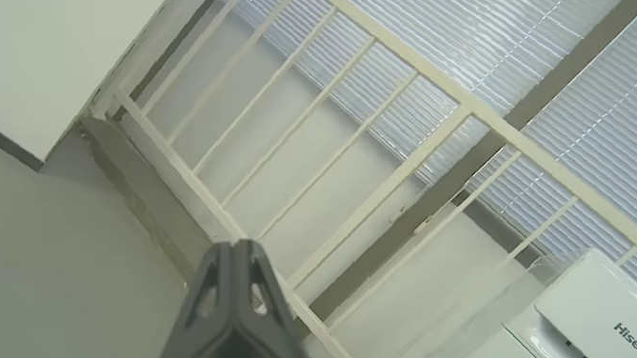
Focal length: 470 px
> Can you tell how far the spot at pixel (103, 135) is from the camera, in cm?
About 152.2 cm.
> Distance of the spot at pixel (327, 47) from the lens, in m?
About 1.293 m.
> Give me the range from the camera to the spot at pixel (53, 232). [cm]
About 109.7 cm.
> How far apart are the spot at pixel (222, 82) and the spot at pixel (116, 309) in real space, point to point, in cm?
About 72.6 cm.
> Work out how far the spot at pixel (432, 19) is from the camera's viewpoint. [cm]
About 118.5 cm.
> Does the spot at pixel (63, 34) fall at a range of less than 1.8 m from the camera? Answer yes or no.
Yes.
